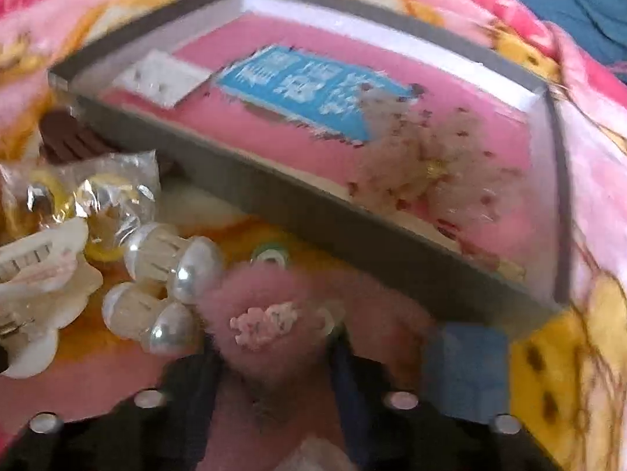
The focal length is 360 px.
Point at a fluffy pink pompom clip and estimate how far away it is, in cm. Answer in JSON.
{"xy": [264, 318], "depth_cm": 10.7}
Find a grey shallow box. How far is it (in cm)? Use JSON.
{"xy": [400, 253], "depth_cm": 12.5}
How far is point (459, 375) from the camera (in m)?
0.102
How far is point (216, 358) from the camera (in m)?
0.102
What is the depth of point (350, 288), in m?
0.145
